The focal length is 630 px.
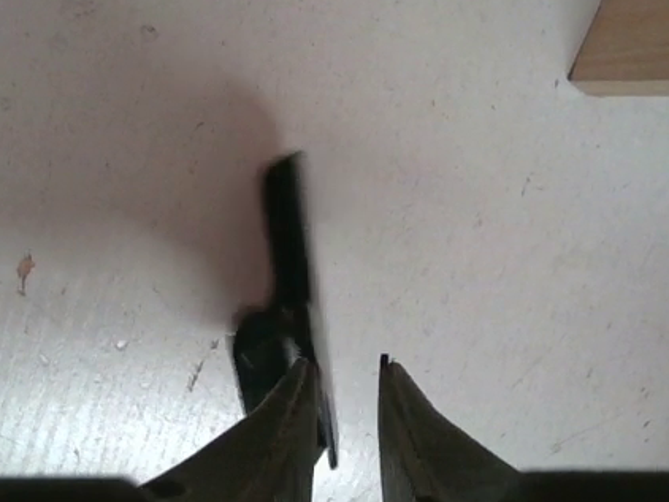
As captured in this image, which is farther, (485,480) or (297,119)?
(297,119)

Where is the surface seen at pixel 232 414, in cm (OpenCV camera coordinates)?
(-1.8, 2.8, 10.6)

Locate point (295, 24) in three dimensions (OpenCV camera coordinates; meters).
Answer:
(-0.011, -0.063, 0.179)

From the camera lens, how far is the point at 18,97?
0.156m

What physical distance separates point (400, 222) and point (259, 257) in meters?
0.049

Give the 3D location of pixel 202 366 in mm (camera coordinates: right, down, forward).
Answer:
(-41, 36, 190)

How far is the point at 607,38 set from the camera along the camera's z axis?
0.210 meters

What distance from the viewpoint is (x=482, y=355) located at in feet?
0.767

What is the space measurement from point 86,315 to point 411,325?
4.17 inches

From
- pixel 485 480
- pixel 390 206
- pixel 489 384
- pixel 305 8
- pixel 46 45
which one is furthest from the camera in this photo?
pixel 489 384

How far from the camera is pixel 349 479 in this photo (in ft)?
0.729

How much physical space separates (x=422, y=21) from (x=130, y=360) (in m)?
0.134

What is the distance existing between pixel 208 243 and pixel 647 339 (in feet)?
0.657

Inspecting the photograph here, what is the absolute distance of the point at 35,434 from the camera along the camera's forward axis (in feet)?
0.573

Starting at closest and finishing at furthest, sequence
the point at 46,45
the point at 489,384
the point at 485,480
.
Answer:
the point at 485,480
the point at 46,45
the point at 489,384

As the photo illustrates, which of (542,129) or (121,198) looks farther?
(542,129)

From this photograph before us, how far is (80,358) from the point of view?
0.575 ft

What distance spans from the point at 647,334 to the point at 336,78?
0.183 meters

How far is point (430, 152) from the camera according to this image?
20.5cm

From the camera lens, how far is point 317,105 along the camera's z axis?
0.187 metres

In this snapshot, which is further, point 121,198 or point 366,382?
point 366,382

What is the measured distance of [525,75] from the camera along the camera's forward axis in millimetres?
212

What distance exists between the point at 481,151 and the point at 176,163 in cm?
10.1
